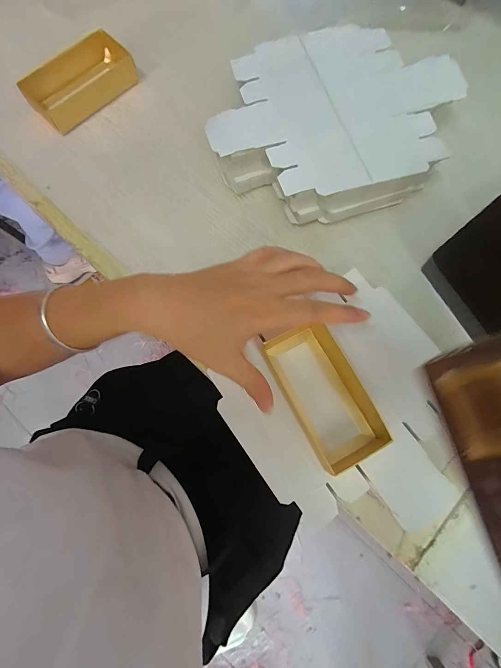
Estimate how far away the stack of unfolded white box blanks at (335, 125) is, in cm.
34.9
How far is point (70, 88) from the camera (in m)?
0.36
